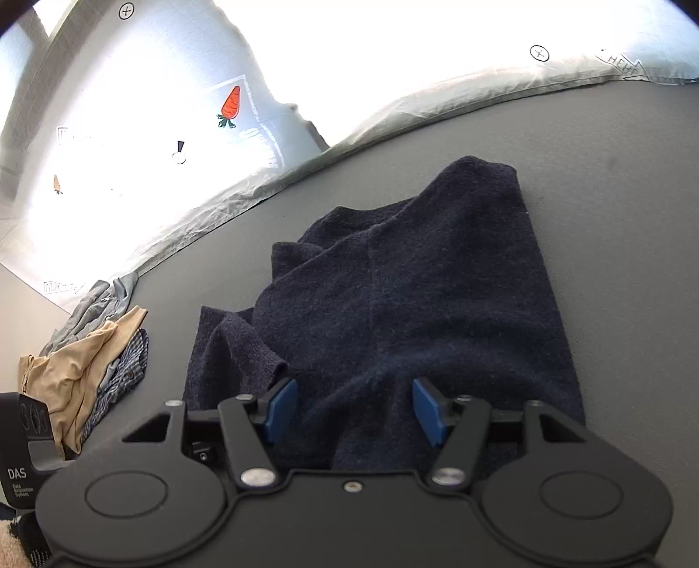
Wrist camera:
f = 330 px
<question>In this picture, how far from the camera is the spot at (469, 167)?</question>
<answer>22 centimeters</answer>
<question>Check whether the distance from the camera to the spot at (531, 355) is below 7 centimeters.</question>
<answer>no</answer>
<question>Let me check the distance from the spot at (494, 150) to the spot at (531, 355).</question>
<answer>25 centimeters</answer>
